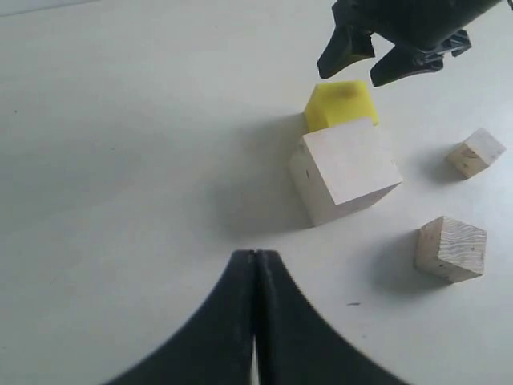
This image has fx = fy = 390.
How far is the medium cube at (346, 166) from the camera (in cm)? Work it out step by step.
True span ~ 11.0 cm
Endpoints: (296, 185), (390, 151)
Span in the image = sqrt((390 - 296)**2 + (185 - 151)**2) = 100 px
Depth = focal length * true span / span in the image = 390 * 11.0 / 100 = 42.9 cm
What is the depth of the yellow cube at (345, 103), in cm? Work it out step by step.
True span ~ 8.0 cm
Endpoints: (305, 108), (372, 101)
Span in the image = sqrt((372 - 305)**2 + (108 - 101)**2) = 67 px
Depth = focal length * true span / span in the image = 390 * 8.0 / 67 = 46.6 cm
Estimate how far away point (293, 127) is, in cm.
50.3
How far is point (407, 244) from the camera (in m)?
0.46
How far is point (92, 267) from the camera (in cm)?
40.5
